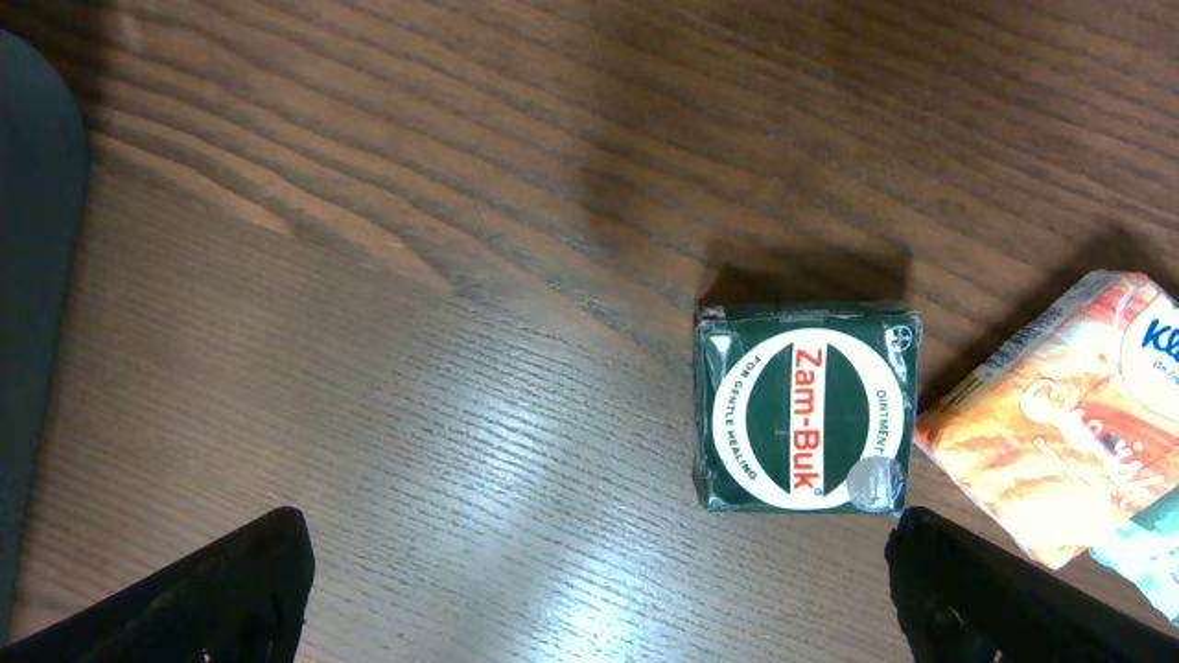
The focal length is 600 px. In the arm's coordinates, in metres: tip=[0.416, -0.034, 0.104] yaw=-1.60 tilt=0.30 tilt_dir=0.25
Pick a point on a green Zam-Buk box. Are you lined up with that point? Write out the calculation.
Green Zam-Buk box: pixel (804, 367)
Where the gripper would land: (619, 377)
Error right in the picture: about 0.055 m
Error up in the picture: about 0.012 m
Picture right, in the arm's axes = (cos(yaw), sin(yaw)) = (cos(-1.60), sin(-1.60)) = (-0.029, -1.000)
Picture up, in the arm's axes = (-sin(yaw), cos(yaw)) = (1.000, -0.029)
Move = error right * picture right + error up * picture up = 0.055 * (-0.029, -1.000) + 0.012 * (1.000, -0.029) = (0.010, -0.055) m
New position = tip + move = (0.416, -0.034) + (0.010, -0.055) = (0.426, -0.089) m
Distance to move = sqrt(0.010^2 + (-0.055)^2) = 0.056 m
Lined up (within 0.02 m)? 0.056 >= 0.02, so no
